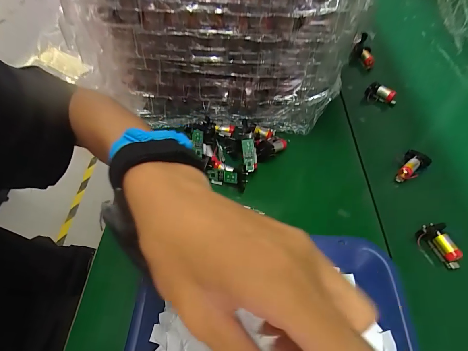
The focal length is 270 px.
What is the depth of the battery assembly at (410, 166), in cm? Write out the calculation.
Edge pixels: (414, 149), (399, 183)
Physical size: about 5.2 cm
Size in pixels = sqrt((414 - 399)^2 + (183 - 149)^2) = 37 px
Distance from the camera = focal length * physical size / size in pixels = 270 * 5.2 / 37 = 37.9 cm
